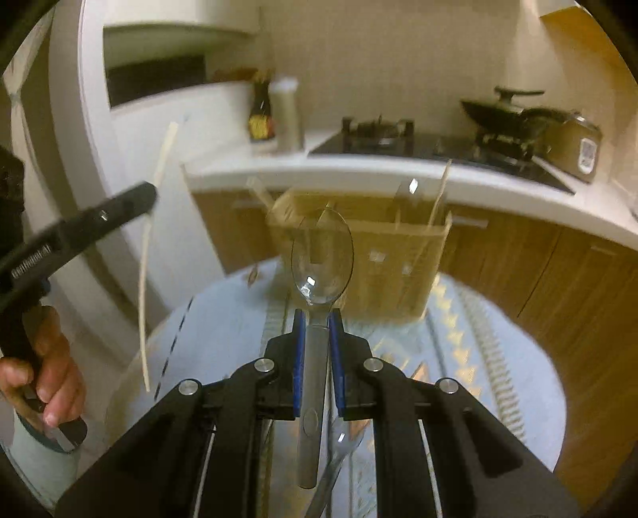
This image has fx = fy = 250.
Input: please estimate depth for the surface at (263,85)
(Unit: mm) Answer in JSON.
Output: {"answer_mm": 720}
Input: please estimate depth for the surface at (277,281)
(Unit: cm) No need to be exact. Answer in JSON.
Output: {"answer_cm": 39}
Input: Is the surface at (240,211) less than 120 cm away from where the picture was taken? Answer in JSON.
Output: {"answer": true}
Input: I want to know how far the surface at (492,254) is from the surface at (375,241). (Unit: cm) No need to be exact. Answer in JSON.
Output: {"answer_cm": 43}
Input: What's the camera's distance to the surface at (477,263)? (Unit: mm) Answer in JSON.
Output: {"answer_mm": 503}
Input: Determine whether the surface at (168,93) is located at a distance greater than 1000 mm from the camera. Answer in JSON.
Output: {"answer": false}
